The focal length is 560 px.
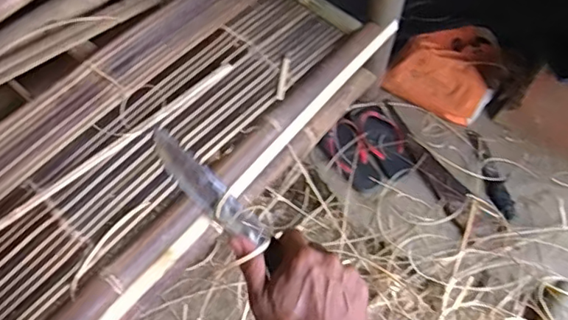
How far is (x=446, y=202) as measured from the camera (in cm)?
139.8

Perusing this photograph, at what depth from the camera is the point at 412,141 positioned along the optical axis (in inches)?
58.33

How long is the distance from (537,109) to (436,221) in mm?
383

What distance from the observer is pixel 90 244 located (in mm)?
1054

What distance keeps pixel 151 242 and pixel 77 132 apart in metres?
0.29

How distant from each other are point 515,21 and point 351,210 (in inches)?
25.51

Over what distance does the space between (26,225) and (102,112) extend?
0.28m

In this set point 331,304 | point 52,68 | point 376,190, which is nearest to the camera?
point 331,304

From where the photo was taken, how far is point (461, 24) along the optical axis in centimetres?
153.3

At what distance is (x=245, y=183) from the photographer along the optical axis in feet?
1.75

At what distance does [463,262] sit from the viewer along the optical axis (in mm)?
1358

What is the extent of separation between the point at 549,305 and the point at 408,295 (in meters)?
0.31

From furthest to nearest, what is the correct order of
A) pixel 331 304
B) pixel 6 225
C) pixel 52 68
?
pixel 52 68, pixel 6 225, pixel 331 304

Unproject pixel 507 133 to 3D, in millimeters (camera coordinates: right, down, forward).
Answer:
(608, -73, 1491)

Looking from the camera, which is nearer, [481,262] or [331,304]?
[331,304]

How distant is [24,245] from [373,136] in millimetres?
858

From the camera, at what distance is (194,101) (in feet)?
3.95

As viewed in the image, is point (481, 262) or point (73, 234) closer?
point (73, 234)

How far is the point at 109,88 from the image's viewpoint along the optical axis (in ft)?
3.98

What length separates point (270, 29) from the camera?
1306mm

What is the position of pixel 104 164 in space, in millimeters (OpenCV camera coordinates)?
(-355, 8, 1121)

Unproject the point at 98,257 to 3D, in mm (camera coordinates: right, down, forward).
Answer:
(-345, 182, 1049)

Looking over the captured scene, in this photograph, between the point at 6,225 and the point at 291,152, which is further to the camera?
the point at 291,152
